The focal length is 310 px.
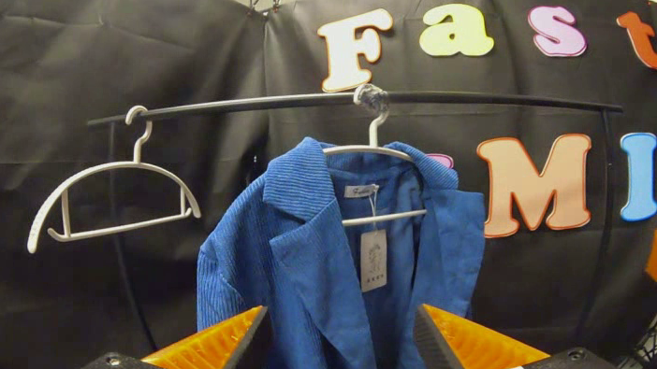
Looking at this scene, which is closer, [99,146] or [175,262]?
[99,146]

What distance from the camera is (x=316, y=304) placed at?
0.248 metres

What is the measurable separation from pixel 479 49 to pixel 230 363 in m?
0.913

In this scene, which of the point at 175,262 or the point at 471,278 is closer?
the point at 471,278

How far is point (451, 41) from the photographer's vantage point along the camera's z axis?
0.729 meters

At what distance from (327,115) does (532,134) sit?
619 mm

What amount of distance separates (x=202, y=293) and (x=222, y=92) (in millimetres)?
866

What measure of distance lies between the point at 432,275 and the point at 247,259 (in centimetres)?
27.1

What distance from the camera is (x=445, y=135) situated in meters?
0.749

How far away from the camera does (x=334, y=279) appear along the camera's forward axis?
0.860 ft

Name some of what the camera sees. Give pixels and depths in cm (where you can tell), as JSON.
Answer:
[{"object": "blue corduroy jacket", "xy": [323, 273], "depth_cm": 25.4}, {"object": "empty white hanger", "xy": [114, 203]}, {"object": "black rail", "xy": [493, 100], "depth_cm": 34.5}]

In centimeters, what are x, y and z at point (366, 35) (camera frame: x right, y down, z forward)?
(11.8, -55.1, 85.9)

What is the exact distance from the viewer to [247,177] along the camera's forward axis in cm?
99.8

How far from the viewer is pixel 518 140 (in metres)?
0.653

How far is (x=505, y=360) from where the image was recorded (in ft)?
0.246

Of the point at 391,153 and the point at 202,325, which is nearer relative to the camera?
the point at 202,325

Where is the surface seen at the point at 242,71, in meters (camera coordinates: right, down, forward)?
(-0.321, -0.470, 0.999)

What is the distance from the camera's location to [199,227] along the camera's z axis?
821mm
